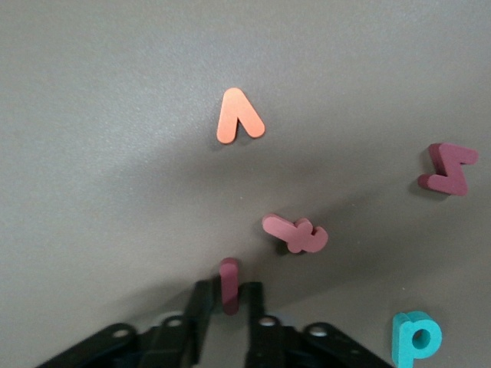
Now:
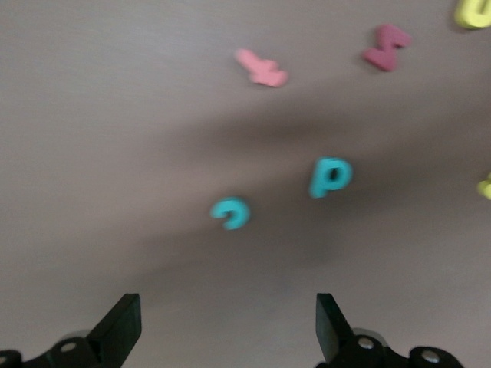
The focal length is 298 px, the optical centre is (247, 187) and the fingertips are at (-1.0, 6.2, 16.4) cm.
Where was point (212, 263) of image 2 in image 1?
out of view
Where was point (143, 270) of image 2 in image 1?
out of view
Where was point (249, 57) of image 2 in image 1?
[278, 224]
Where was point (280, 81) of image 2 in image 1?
[322, 245]
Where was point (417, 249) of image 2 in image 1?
out of view
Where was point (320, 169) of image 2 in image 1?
[400, 336]
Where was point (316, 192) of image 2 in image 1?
[404, 364]
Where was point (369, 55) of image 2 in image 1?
[429, 183]
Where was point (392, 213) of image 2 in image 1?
out of view
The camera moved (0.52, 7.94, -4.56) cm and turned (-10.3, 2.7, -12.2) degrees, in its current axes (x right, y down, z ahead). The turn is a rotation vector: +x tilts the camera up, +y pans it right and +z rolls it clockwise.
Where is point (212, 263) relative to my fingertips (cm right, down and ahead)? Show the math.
Same point in image 1: out of view, so can't triangulate
Estimated depth ≈ 25.2 cm
Right of the camera = (x - centre x) * depth / focal length = (212 - 247) * 25.2 / 298 = -3.0 cm
Down from the camera = (y - centre y) * depth / focal length = (263 - 187) * 25.2 / 298 = 6.4 cm
Offset = (right, down, depth) - fingertips = (-3.0, 6.4, 25.2) - (-1.0, 6.2, 16.4) = (-2.0, 0.2, 8.8) cm
Is that point where the fingertips would close? no
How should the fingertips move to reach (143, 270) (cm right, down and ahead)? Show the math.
Same point in image 1: out of view, so can't triangulate
Estimated depth ≈ 25.1 cm
Right of the camera = (x - centre x) * depth / focal length = (143 - 247) * 25.1 / 298 = -8.8 cm
Down from the camera = (y - centre y) * depth / focal length = (270 - 187) * 25.1 / 298 = 7.0 cm
Offset = (right, down, depth) - fingertips = (-8.8, 7.0, 25.1) - (-1.0, 6.2, 16.4) = (-7.8, 0.8, 8.7) cm
Is that point where the fingertips would close? no
